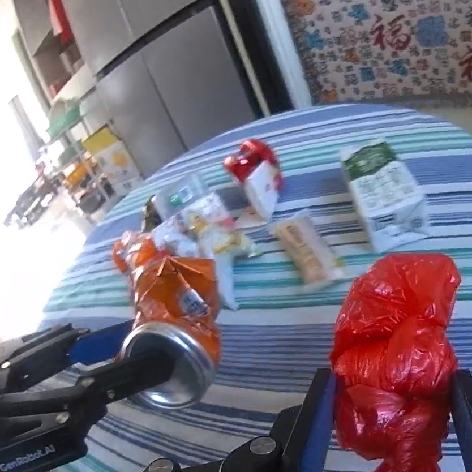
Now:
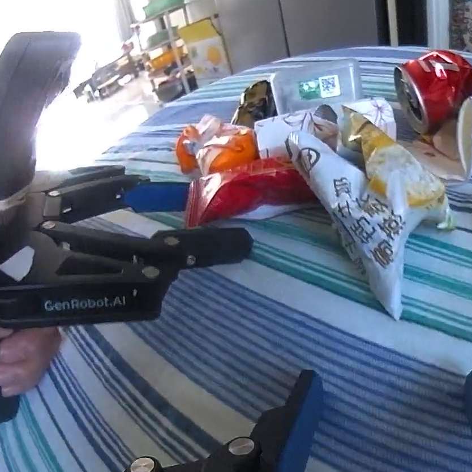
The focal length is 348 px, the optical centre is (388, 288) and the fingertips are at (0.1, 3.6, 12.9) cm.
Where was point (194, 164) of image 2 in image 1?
[126, 265]
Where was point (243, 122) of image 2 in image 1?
[148, 230]
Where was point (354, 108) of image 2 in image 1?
[194, 207]
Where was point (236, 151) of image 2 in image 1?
[146, 251]
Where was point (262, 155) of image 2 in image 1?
[159, 250]
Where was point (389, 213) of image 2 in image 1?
[207, 260]
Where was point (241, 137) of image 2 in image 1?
[147, 242]
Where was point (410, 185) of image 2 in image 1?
[213, 244]
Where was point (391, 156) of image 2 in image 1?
[205, 230]
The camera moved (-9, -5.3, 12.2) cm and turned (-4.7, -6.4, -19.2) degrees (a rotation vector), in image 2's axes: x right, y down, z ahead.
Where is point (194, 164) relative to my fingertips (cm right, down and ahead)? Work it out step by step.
In image 1: (126, 265)
Lens distortion: too large to triangulate
Depth ≈ 21.5 cm
Right of the camera ≈ -14.2 cm
Down from the camera ≈ -9.1 cm
Offset = (right, down, depth) − fingertips = (-14.2, -9.1, 21.5) − (0.1, 3.6, 12.9) = (-14.3, -12.7, 8.6) cm
Would the fingertips close on that exact spot? no
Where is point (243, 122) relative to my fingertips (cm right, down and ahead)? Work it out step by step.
In image 1: (148, 230)
Lens distortion: too large to triangulate
Depth ≈ 22.7 cm
Right of the camera ≈ -11.1 cm
Down from the camera ≈ -12.6 cm
Offset = (right, down, depth) − fingertips = (-11.1, -12.6, 22.7) − (0.1, 3.6, 12.9) = (-11.2, -16.2, 9.8) cm
Would the fingertips close on that exact spot? no
